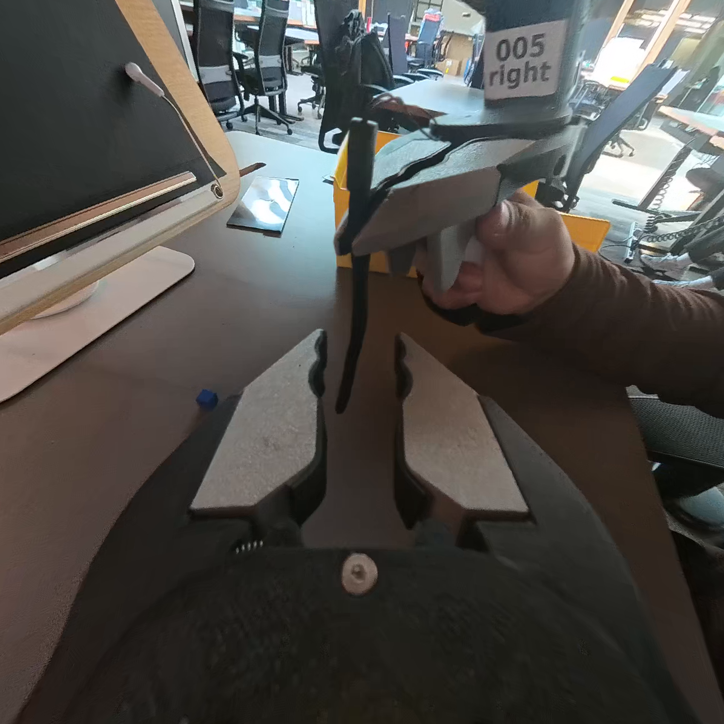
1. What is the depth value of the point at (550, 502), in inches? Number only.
2.5
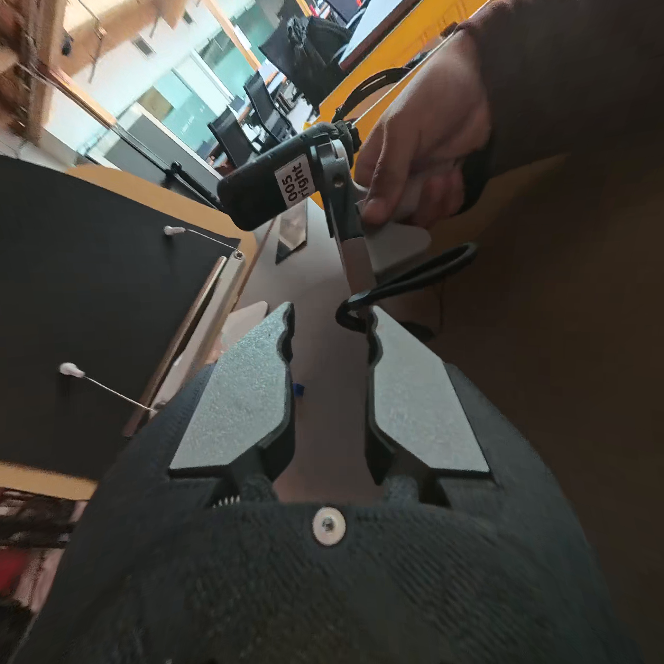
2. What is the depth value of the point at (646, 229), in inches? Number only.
6.4
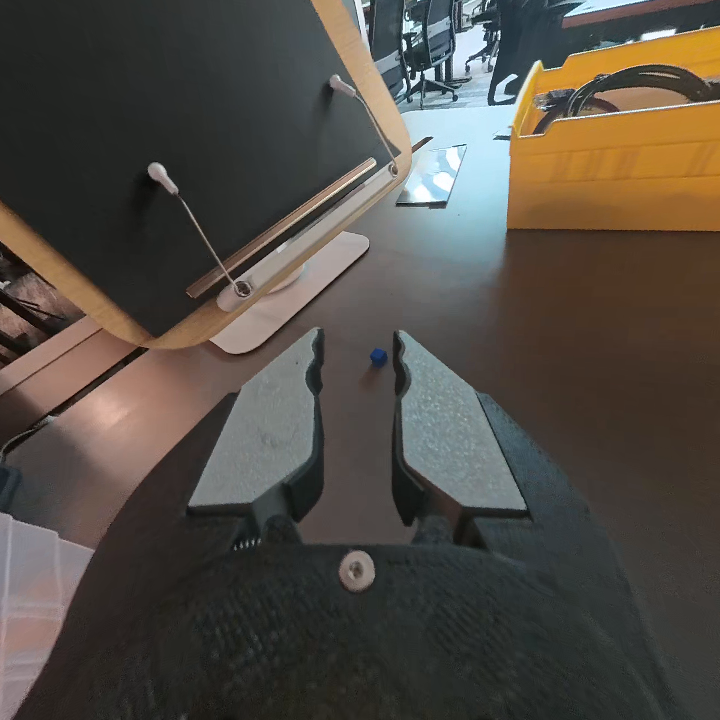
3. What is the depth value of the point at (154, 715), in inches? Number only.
1.4
